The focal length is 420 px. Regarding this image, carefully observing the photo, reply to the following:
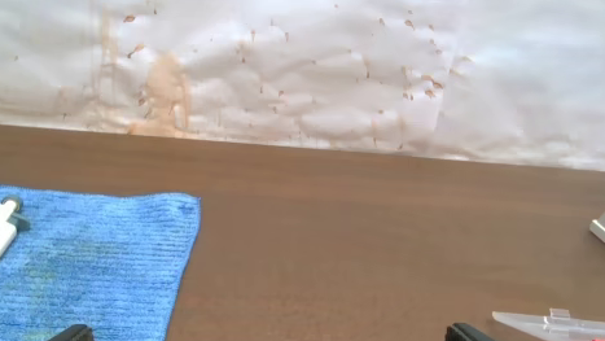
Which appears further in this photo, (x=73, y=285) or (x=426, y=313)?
(x=426, y=313)

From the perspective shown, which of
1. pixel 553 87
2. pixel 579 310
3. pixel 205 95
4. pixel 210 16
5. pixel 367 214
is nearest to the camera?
pixel 579 310

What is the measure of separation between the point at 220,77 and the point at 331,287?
0.343m

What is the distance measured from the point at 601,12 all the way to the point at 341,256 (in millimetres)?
495

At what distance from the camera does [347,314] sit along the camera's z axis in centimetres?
33.8

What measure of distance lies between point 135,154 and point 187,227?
0.188 m

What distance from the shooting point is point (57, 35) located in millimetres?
530

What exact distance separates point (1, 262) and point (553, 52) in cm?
69.9

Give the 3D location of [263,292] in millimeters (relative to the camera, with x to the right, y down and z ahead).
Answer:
(-33, 102, 346)

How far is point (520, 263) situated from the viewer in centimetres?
43.7

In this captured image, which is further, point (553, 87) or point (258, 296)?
point (553, 87)

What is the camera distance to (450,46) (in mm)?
593

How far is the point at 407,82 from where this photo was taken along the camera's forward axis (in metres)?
0.606

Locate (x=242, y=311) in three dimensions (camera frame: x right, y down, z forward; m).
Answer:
(-0.047, 0.111, 0.322)

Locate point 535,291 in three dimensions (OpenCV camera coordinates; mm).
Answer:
(213, 111, 401)

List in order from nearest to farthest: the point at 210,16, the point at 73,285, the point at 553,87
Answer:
the point at 73,285 < the point at 210,16 < the point at 553,87

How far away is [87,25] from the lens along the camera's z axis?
531 millimetres

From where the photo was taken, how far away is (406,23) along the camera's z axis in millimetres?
576

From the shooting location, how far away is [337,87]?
600 millimetres

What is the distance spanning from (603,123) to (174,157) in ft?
2.039

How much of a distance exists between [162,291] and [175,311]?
0.074ft

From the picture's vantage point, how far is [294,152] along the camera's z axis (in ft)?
1.985

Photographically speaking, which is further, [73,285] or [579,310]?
[579,310]
